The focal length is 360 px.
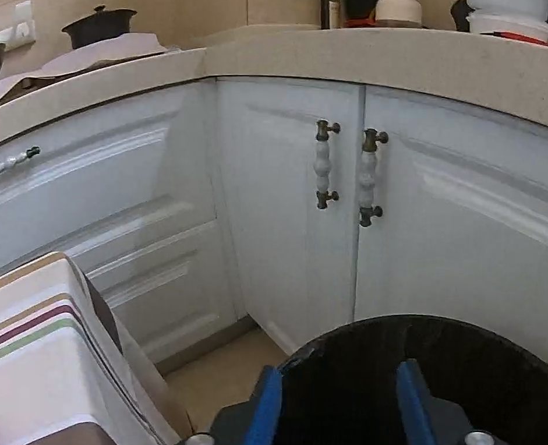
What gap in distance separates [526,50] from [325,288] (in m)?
0.47

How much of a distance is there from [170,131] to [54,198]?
0.26 meters

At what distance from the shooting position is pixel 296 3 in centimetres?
75.2

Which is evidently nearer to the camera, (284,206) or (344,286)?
(344,286)

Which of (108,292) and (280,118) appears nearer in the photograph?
(280,118)

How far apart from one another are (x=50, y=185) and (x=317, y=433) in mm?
605

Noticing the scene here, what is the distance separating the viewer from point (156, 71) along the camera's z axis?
1.962 ft

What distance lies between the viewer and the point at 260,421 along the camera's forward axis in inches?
3.40

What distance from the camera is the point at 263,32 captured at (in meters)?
0.75

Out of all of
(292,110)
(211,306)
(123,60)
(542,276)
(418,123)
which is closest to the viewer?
(542,276)

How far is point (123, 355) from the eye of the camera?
42.0 centimetres

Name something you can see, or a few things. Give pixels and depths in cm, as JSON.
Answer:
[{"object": "beige countertop", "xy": [450, 64], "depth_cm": 25.0}, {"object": "black trash bin", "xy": [526, 355], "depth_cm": 23.5}, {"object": "striped table", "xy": [36, 338], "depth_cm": 22.2}, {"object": "black pot", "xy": [101, 26], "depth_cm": 70.9}]

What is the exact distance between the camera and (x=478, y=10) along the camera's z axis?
518 millimetres

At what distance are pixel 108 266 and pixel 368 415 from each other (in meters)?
0.60

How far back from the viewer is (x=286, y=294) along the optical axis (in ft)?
2.34

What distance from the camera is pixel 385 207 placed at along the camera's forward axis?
408 mm

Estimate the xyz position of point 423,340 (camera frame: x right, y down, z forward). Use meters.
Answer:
(0.135, 0.105, 0.290)

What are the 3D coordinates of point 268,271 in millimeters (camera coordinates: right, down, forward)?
(-11, 102, 742)
